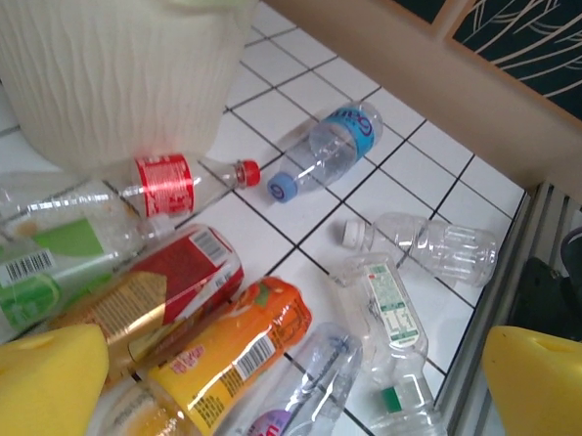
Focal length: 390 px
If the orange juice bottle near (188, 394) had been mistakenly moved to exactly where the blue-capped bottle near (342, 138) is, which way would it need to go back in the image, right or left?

left

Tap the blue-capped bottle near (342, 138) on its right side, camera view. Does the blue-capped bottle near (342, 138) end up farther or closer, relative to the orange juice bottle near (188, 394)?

closer

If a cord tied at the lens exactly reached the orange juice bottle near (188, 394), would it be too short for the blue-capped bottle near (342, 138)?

yes

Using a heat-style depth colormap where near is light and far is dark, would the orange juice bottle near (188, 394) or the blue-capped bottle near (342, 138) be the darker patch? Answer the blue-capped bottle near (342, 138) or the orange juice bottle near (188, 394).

the blue-capped bottle

